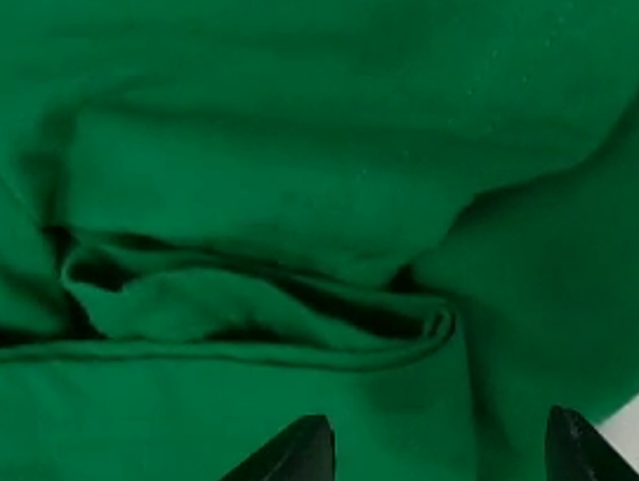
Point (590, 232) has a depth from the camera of 14.8cm.
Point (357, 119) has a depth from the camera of 14.8cm.
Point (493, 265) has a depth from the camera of 15.5cm.
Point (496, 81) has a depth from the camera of 13.6cm.
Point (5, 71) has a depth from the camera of 16.6cm.
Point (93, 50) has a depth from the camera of 16.1cm.
